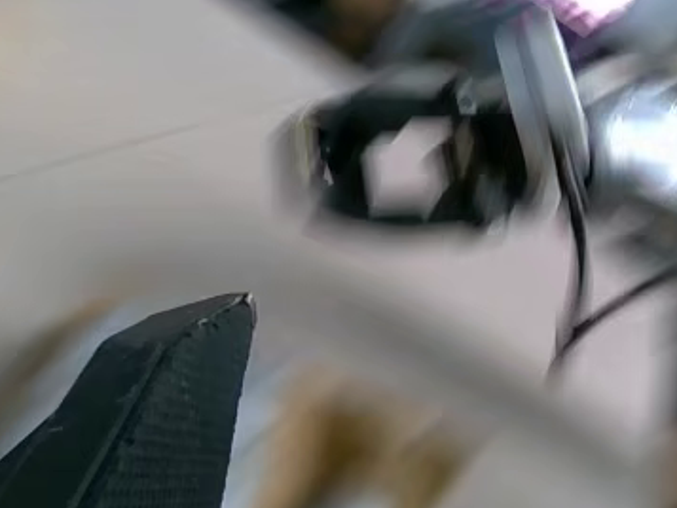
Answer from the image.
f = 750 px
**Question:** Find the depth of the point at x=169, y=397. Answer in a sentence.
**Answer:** The distance between the lens and the point at x=169, y=397 is 75 millimeters.

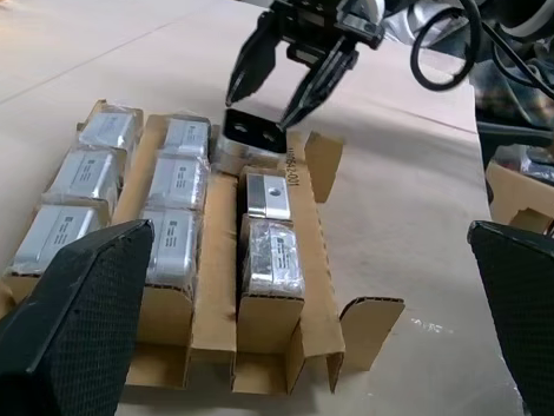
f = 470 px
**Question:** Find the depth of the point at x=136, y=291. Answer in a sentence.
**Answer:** The distance between the lens and the point at x=136, y=291 is 92 millimeters.

